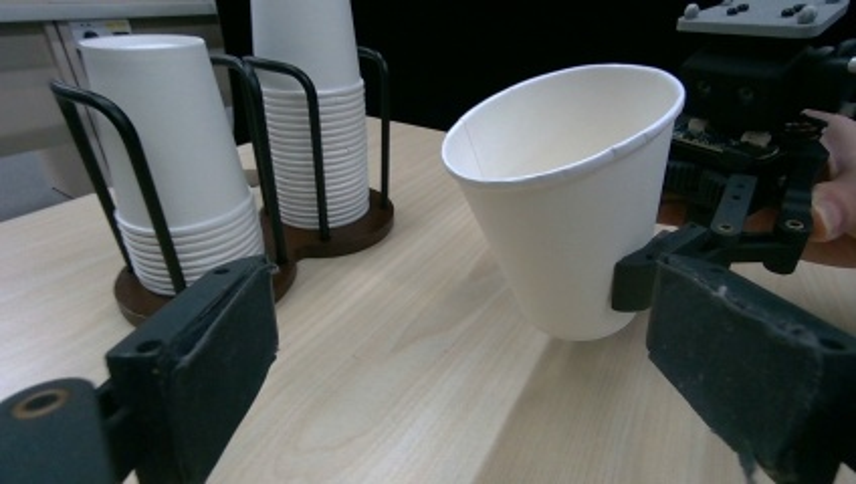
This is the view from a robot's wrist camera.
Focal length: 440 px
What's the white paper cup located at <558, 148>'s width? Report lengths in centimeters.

7.3 centimeters.

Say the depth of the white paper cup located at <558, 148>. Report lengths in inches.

7.3 inches.

